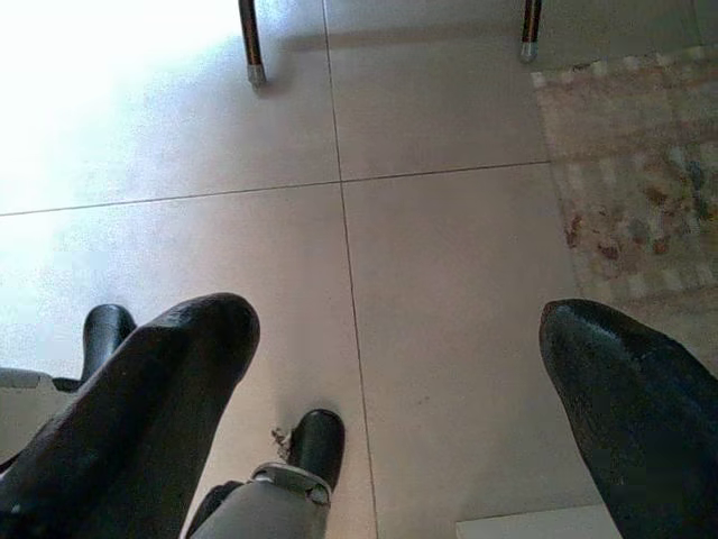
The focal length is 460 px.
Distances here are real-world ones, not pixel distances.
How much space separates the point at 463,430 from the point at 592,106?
53.5 cm

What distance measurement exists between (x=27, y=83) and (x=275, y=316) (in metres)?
0.52

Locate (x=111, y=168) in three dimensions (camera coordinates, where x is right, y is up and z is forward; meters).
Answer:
(-0.373, 0.145, 0.671)

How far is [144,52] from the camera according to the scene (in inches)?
27.16

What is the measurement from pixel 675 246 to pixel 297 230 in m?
0.57

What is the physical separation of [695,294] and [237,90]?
0.76m

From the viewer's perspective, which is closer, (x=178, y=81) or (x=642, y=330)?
(x=642, y=330)

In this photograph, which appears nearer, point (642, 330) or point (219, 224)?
point (642, 330)

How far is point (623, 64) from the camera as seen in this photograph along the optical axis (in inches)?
27.87

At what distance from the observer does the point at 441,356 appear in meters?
0.65

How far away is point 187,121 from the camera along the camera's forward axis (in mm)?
679

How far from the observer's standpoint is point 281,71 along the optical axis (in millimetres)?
687

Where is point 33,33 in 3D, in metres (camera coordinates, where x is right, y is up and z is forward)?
(-0.506, 0.359, 0.692)

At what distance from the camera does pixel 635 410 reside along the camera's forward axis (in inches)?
2.77

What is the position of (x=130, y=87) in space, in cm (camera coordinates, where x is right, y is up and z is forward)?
(-35.2, 27.3, 68.5)

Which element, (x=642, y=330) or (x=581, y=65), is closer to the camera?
(x=642, y=330)

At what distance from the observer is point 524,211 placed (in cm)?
68.2

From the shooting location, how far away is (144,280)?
2.142ft

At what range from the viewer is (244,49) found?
69.0 cm

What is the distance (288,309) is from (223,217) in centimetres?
16.7

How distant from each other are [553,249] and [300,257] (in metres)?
0.38
